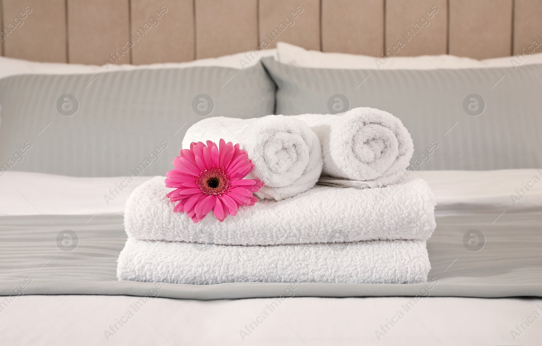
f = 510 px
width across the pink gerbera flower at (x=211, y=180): 4.2 inches
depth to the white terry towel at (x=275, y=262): 22.2 inches
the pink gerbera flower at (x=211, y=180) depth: 22.8 inches
